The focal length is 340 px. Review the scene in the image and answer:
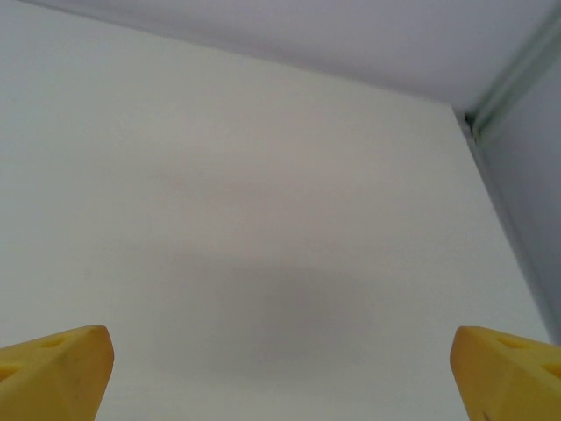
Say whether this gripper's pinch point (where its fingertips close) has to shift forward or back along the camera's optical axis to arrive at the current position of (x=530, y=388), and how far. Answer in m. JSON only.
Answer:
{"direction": "back", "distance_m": 0.027}

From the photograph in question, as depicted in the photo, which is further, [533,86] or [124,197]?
[533,86]

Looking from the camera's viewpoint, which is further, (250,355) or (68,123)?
(68,123)

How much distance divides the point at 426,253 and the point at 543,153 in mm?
257

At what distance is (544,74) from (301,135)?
35.3cm

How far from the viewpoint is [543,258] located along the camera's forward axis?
1.191 feet

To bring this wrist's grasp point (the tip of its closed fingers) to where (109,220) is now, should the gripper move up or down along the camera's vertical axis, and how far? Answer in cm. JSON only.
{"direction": "up", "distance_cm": 2.7}

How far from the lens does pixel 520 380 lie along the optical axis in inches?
2.74

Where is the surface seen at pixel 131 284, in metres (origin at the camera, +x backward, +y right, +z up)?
(-0.242, -0.107, -0.053)

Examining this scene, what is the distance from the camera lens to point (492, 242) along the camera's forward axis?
339 mm

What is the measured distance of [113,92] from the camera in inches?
13.83

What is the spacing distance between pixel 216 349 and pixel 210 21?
41.7 centimetres

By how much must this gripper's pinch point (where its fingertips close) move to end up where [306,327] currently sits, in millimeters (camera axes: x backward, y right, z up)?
(-156, 17, -50)

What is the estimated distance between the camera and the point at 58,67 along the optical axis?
1.166ft

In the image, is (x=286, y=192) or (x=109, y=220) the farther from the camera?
(x=286, y=192)

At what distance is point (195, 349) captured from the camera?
22.6cm

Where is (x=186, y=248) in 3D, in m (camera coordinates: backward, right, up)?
(-0.267, -0.075, -0.030)

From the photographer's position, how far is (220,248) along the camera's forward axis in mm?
274

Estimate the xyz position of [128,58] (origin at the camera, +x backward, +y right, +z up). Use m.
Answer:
(-0.389, -0.176, 0.174)

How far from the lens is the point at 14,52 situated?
1.164 ft

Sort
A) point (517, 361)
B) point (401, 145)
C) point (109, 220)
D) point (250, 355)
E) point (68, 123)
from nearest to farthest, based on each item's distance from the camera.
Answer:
point (517, 361)
point (250, 355)
point (109, 220)
point (68, 123)
point (401, 145)

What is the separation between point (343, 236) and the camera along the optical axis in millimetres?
305

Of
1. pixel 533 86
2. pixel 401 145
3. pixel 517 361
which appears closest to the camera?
pixel 517 361

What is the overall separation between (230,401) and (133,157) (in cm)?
21.8

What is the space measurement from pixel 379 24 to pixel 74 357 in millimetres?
495

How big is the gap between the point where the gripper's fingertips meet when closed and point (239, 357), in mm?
152

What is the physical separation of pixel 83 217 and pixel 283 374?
0.624 ft
